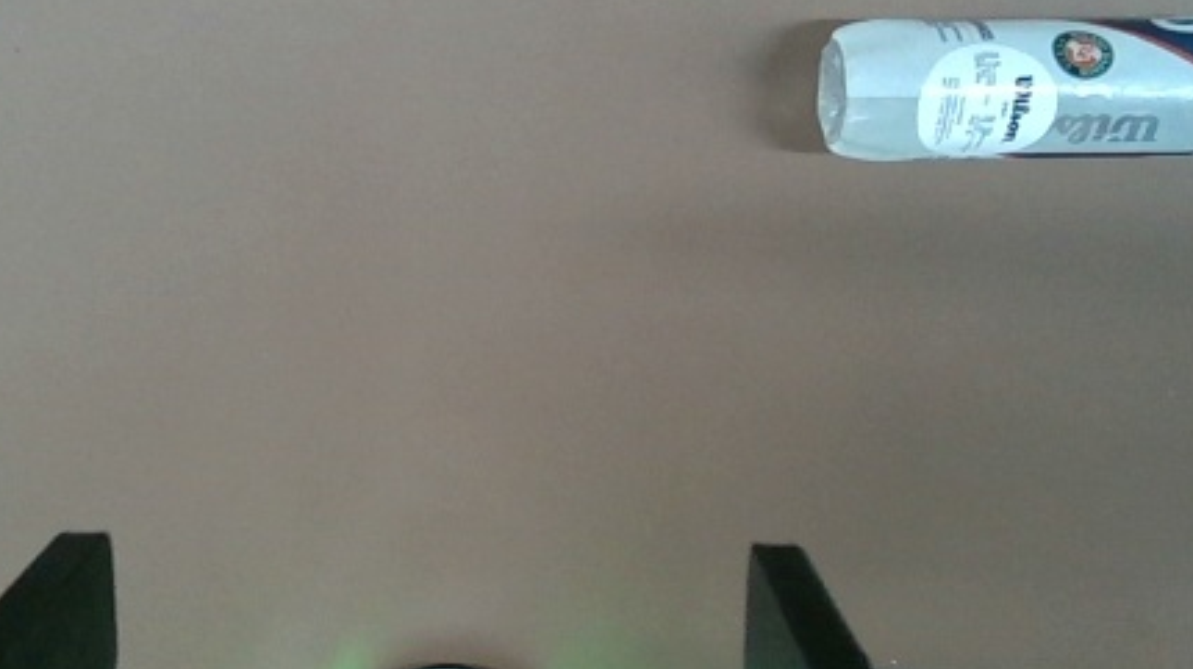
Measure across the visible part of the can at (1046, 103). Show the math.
True size ≈ 7.0 cm
Edge pixels: (1046, 21), (1047, 157)
Apparent size = √((1047 - 1046)² + (157 - 21)²) = 136 px
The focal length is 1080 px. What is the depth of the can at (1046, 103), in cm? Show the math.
Distance from the camera = focal length · true size / apparent size = 1080 · 7.0 / 136 = 55.6 cm
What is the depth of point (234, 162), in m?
0.64
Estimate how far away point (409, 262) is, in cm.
65.6
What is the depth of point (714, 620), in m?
0.72
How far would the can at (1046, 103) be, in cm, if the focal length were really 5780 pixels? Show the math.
Distance from the camera = focal length · true size / apparent size = 5780 · 7.0 / 136 = 297.5 cm
